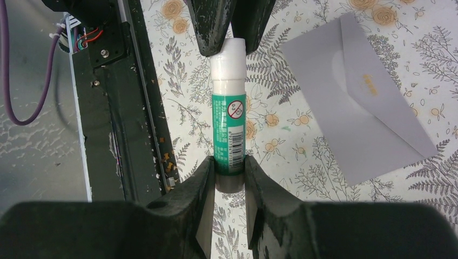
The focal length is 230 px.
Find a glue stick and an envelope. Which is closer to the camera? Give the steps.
Glue stick: pixel (228, 62), depth: about 11.9 cm
Envelope: pixel (379, 141), depth: about 29.4 cm
Compare the depths: 11.9 < 29.4
Closer to the camera: glue stick
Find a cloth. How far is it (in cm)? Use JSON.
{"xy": [411, 31], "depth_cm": 31.0}
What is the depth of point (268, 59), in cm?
34.8
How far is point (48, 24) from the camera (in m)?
0.47
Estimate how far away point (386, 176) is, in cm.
28.5
